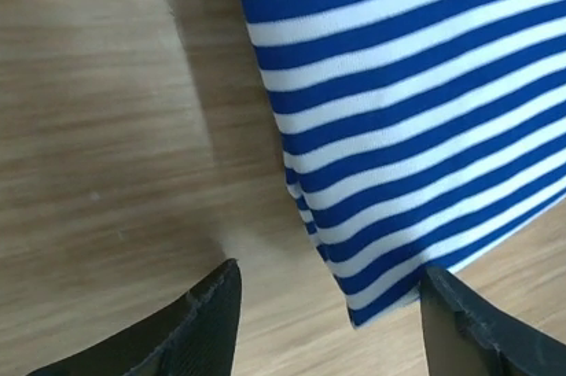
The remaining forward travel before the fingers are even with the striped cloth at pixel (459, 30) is 4 cm.
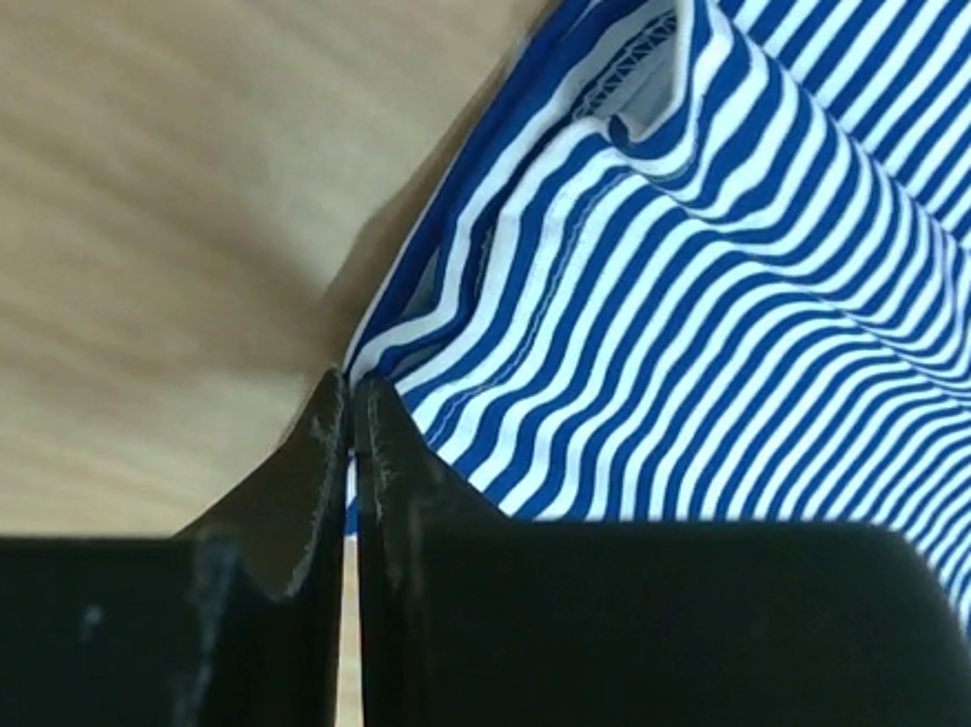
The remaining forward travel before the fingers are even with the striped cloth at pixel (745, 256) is 3 cm.
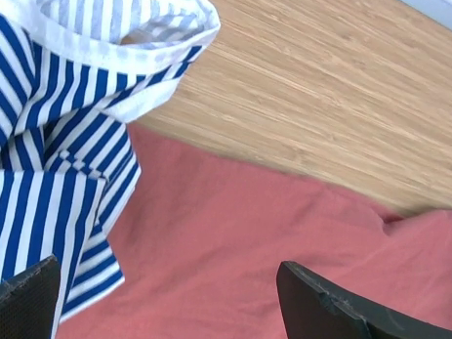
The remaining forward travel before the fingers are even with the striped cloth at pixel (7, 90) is 7 cm.
